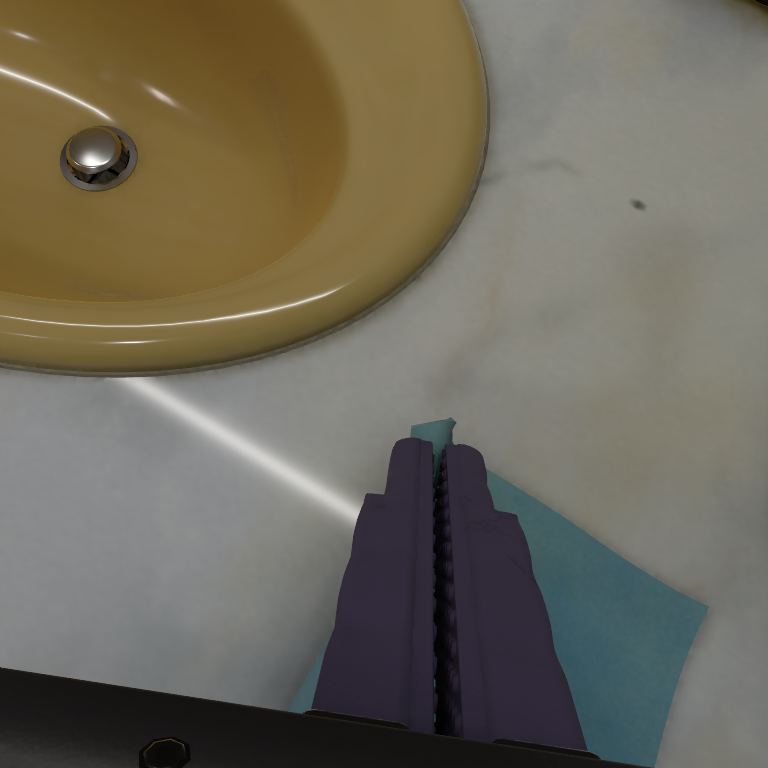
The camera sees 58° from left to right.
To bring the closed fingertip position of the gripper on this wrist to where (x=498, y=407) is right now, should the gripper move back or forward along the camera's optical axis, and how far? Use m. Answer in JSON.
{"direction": "forward", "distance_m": 0.114}

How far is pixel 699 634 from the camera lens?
0.293 metres

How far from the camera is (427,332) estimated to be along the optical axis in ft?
1.083

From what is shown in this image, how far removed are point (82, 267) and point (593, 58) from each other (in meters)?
0.333

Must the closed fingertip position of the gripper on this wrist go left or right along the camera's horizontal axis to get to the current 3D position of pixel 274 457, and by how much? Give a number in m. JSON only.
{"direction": "left", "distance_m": 0.063}

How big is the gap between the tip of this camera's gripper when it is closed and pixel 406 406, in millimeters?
115

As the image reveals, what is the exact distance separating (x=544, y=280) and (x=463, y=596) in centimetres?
24.4

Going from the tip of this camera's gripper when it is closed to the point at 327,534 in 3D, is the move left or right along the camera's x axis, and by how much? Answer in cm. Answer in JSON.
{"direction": "left", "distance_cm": 3.9}

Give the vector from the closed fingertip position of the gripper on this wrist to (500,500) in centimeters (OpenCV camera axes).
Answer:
(3.6, 2.3, 9.8)

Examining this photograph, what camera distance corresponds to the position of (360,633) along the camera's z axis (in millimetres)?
107

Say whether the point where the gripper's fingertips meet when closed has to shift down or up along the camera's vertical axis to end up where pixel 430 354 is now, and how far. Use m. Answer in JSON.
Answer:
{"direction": "up", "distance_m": 0.042}

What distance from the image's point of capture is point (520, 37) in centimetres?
38.5

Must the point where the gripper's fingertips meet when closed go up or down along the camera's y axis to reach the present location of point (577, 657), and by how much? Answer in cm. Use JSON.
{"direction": "down", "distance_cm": 8.4}

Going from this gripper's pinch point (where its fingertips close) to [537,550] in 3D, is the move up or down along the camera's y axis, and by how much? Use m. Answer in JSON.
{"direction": "down", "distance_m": 0.043}

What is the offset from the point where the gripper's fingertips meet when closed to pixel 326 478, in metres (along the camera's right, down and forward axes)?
(-0.040, 0.013, 0.102)

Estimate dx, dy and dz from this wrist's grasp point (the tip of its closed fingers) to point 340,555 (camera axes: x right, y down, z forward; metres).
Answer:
(-0.033, 0.045, 0.092)

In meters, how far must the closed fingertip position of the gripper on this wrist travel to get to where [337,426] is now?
0.115

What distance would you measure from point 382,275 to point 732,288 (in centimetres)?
17.3

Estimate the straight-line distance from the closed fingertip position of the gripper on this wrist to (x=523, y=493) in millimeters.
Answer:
112

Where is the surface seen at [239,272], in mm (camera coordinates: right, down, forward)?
(-91, -70, 439)
